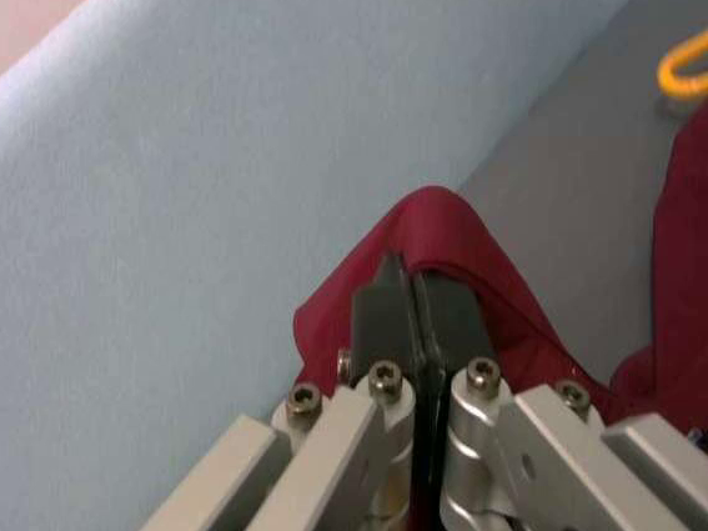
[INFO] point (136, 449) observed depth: 17.8 in
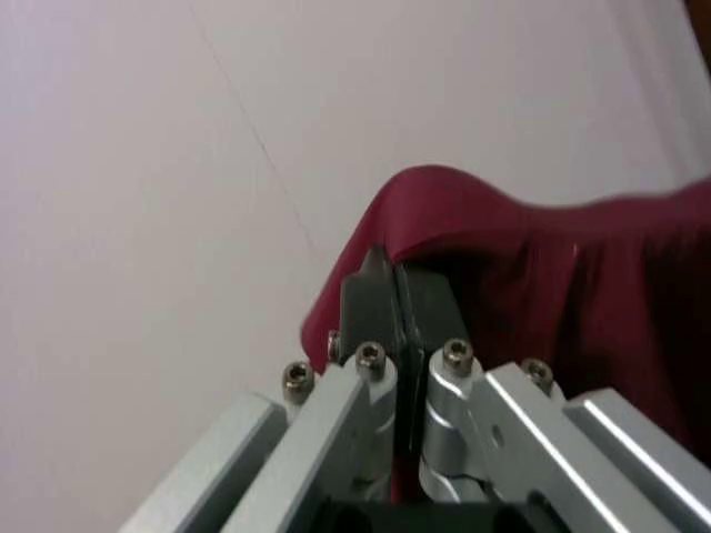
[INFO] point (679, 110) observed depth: 31.0 in
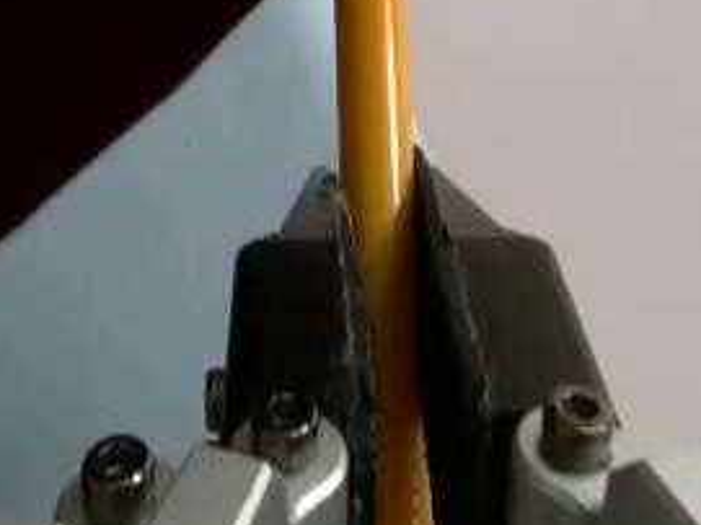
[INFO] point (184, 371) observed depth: 20.3 in
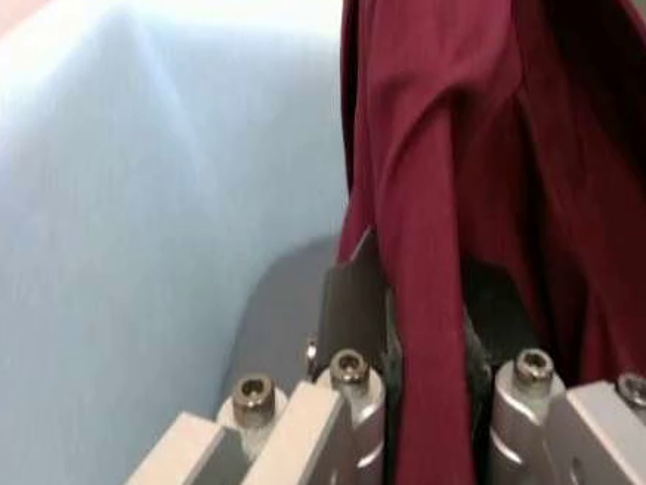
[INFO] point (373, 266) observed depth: 4.6 in
